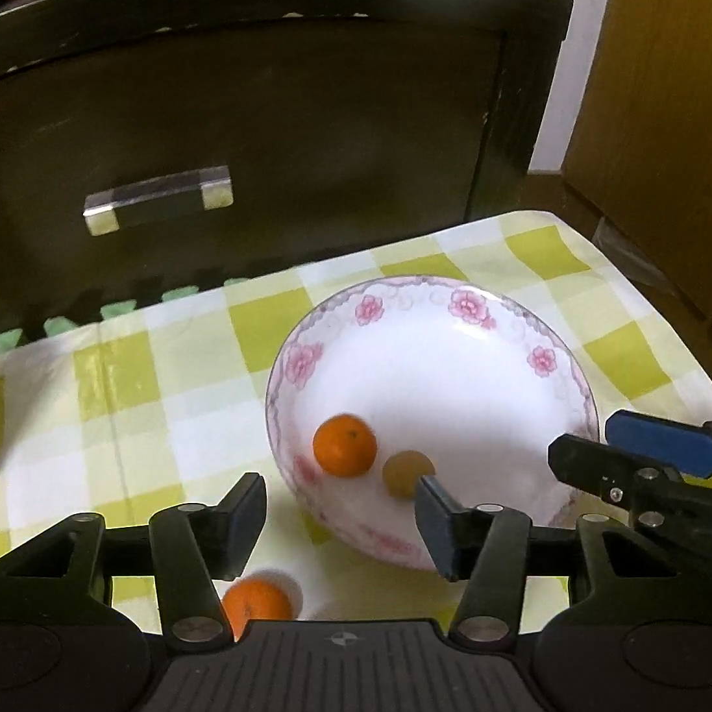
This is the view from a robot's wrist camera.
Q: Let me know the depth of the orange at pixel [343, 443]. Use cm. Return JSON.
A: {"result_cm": 23.4}
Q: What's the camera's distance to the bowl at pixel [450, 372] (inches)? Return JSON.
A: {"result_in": 11.5}
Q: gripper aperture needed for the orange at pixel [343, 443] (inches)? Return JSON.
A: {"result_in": 1.3}
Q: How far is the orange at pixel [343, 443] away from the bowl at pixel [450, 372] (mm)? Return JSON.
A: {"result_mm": 93}
